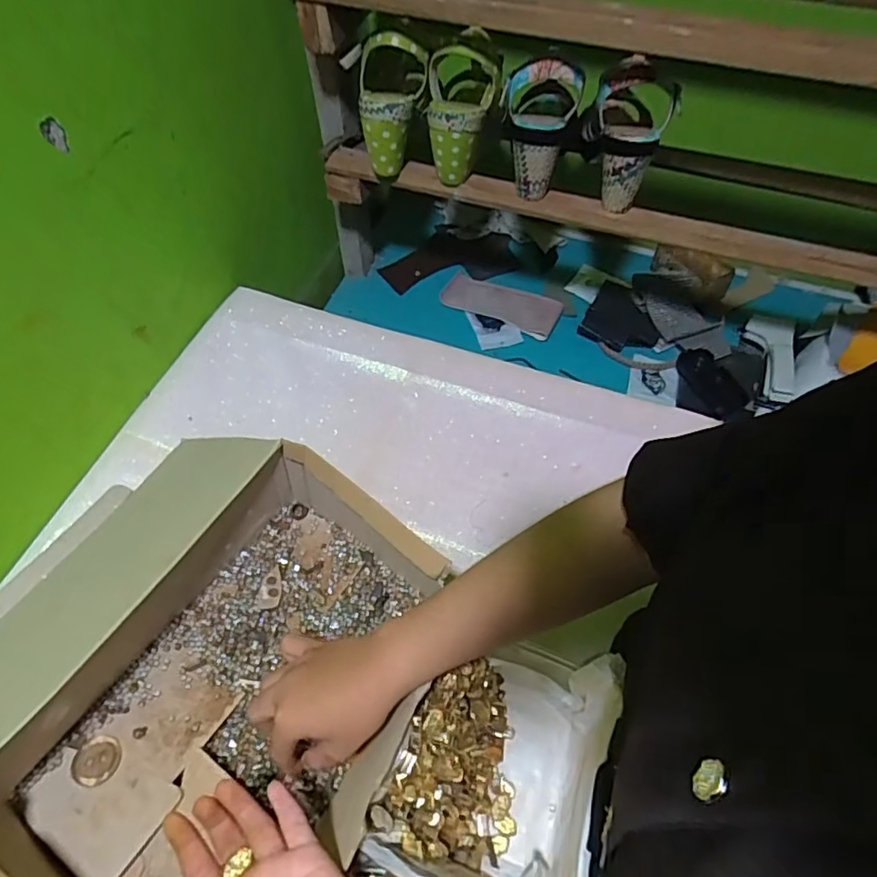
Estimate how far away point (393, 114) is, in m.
0.63
